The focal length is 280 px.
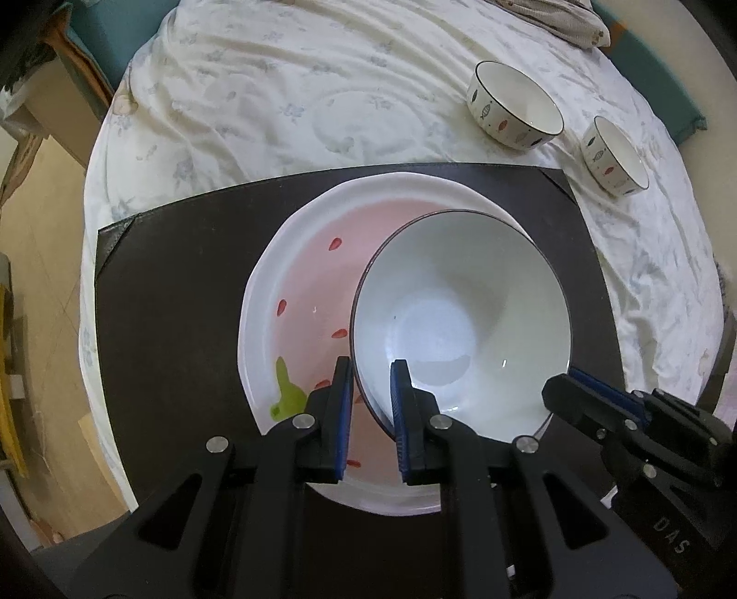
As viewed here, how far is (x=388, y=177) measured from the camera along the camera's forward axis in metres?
0.160

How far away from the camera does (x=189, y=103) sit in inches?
7.64

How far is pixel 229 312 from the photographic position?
172 millimetres

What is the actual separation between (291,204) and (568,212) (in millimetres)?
278

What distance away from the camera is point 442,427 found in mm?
74

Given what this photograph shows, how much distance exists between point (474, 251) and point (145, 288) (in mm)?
223

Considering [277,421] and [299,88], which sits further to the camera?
[299,88]

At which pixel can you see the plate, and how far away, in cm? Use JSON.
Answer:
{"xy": [295, 277], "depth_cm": 14.9}

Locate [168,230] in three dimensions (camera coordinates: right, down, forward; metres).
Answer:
(-0.156, -0.050, 0.174)

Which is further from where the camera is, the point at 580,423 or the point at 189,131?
the point at 189,131

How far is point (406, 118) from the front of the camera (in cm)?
23.4

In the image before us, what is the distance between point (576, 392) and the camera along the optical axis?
9.6cm

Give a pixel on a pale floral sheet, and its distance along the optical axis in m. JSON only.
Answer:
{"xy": [277, 92], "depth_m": 0.216}

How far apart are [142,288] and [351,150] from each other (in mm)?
200

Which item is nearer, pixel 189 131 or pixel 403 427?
pixel 403 427

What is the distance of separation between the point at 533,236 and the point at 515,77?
20.2 cm

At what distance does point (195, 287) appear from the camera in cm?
17.0

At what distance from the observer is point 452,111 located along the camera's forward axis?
0.809 ft

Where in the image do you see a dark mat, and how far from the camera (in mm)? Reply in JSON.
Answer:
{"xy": [184, 286], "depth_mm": 169}

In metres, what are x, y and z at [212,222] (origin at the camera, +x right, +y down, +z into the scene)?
(-0.117, -0.054, 0.181)
